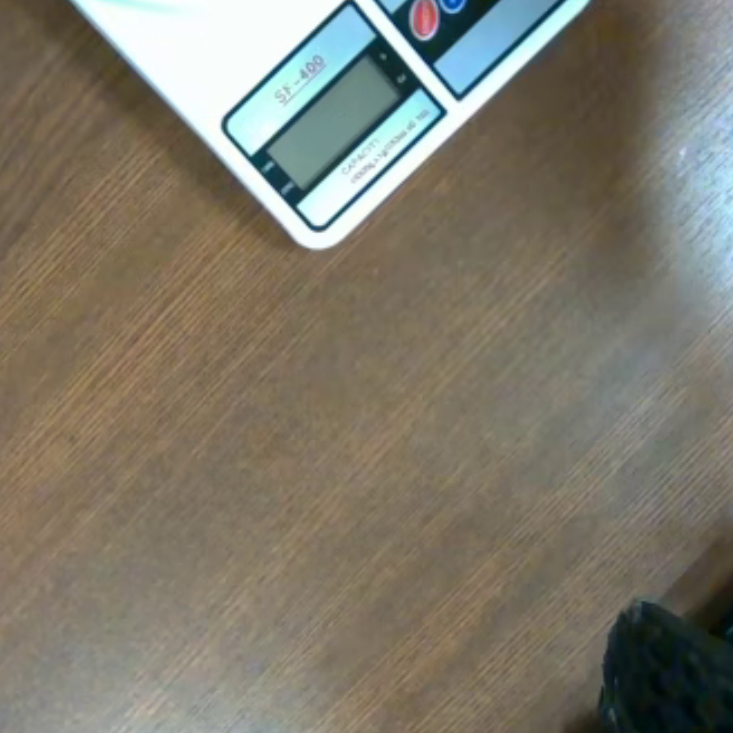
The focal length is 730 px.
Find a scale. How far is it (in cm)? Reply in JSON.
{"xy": [320, 72], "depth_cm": 26.8}
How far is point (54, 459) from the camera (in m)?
0.30
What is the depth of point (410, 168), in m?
0.28
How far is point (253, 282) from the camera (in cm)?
29.3
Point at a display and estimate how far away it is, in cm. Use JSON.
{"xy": [316, 141], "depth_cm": 27.1}
